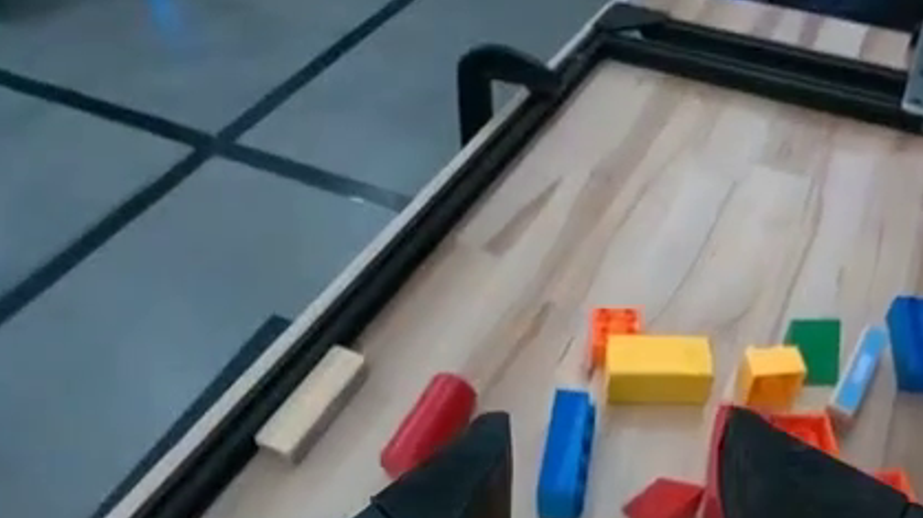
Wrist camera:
If the blue brick at <919, 316> and the wooden block at <298, 424> were both pushed leftward across the camera's view, which of the wooden block at <298, 424> or the blue brick at <919, 316> would be in the lead?
Options: the wooden block | the blue brick
=> the wooden block
Could the gripper sweep through the whole left half of the photo and hit the blue brick at <919, 316>?
Options: no | yes
=> no
From the camera's spot, on which side of the wooden block at <298, 424> should I tell someone to look for the red block at <659, 512>, right or left?
Options: right | left
=> right
If this photo were printed and then turned round through a half circle, which side would the red block at <659, 512> be on, right or left?
Options: right | left
=> left
